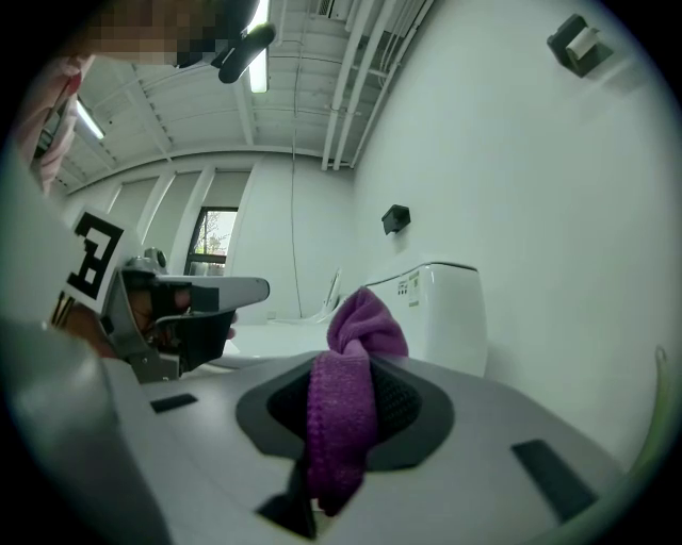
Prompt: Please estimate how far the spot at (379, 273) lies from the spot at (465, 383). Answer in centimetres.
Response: approximately 49.2 centimetres

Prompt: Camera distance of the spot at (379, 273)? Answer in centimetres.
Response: approximately 54.0 centimetres

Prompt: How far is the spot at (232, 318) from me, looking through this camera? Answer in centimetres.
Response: approximately 12.8 centimetres

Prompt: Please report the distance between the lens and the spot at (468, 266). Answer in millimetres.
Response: approximately 300 millimetres

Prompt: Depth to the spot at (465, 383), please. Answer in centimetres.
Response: approximately 5.3 centimetres

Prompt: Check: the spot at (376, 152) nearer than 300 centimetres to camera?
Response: yep

